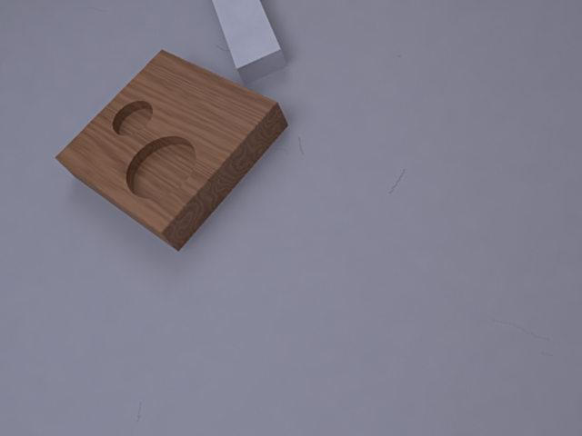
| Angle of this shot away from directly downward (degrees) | 36 |
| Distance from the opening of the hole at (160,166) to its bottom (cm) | 0.8 |
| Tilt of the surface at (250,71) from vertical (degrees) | 0 |
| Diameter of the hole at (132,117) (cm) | 2.7 |
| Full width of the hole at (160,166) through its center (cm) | 4.3 |
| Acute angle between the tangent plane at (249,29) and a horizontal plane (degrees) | 0 |
